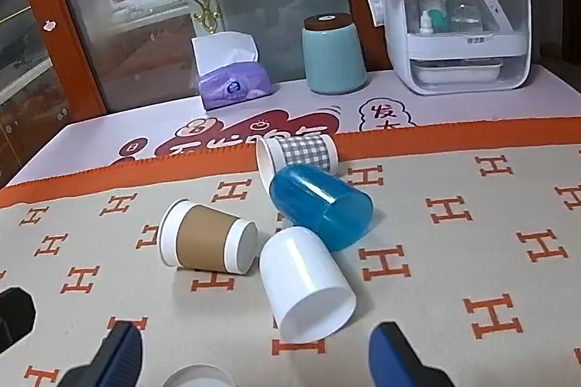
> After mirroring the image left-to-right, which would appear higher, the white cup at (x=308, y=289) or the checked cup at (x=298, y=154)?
the checked cup
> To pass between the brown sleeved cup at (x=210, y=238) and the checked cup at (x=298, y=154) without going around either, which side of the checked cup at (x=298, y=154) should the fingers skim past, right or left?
left
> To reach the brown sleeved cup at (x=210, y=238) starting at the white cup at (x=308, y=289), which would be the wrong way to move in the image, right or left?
right
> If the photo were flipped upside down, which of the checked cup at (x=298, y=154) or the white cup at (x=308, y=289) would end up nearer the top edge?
the white cup
